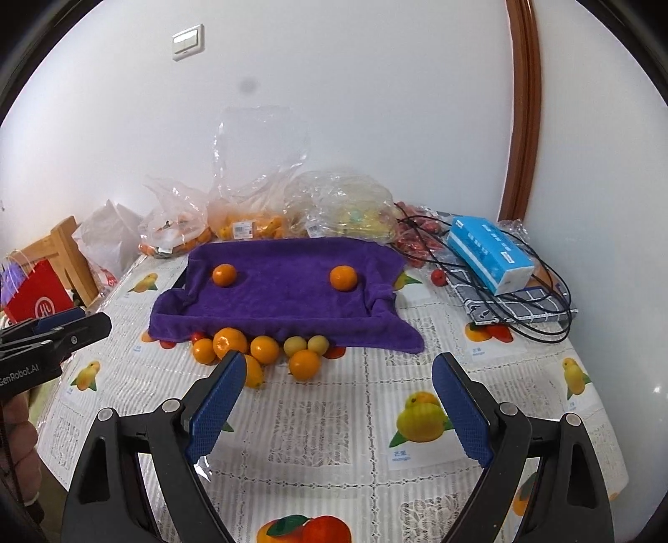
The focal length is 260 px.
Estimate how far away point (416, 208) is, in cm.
53.8
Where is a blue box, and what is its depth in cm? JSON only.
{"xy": [497, 261], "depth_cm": 33.7}
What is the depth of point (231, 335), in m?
0.28
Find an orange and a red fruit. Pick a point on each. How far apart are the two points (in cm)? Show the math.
Orange: at (344, 276), depth: about 37.8 cm
Red fruit: at (439, 280), depth: about 39.7 cm
Gap across the image: about 15.5 cm
Depth gap = 39.7 - 37.8 = 1.9 cm
Straight-line distance = sqrt(gap across the image^2 + depth gap^2) = sqrt(15.5^2 + 1.9^2) = 15.6 cm
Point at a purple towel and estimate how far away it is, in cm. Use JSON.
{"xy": [282, 295], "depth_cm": 38.8}
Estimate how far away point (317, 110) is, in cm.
46.7
